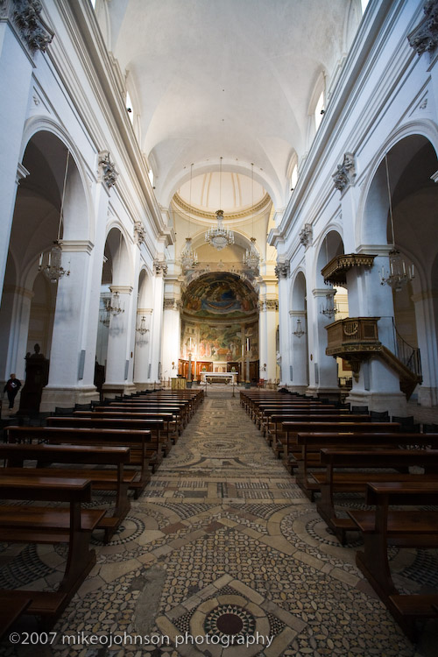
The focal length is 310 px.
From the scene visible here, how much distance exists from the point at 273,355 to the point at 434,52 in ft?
60.0

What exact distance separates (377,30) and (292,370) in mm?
10914

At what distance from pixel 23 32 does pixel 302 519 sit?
7.15 m

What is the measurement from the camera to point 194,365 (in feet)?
96.7

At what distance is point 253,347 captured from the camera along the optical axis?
28.0 metres

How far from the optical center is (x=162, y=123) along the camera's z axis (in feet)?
42.8

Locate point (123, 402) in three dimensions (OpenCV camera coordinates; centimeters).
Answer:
(-226, 174, 741)

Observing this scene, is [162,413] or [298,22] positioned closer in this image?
[162,413]

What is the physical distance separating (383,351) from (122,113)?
9374mm

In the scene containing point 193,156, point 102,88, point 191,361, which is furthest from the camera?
point 191,361

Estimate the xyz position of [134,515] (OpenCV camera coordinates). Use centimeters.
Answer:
(-77, 171, 288)

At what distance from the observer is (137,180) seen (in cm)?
1178

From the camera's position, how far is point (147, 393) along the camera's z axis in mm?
11680

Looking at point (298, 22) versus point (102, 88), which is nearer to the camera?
point (102, 88)

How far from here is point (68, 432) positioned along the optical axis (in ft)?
11.3

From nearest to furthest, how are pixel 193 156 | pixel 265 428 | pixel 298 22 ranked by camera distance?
pixel 265 428, pixel 298 22, pixel 193 156

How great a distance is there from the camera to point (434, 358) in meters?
11.0

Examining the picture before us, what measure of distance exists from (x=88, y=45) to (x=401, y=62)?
20.9 ft

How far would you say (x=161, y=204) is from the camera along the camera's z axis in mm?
16812

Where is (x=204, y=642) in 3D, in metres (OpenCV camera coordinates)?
(-0.07, 1.57, 1.58)

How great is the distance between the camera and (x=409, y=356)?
14.3 metres

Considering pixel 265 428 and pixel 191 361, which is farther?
pixel 191 361

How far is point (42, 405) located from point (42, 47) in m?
6.33
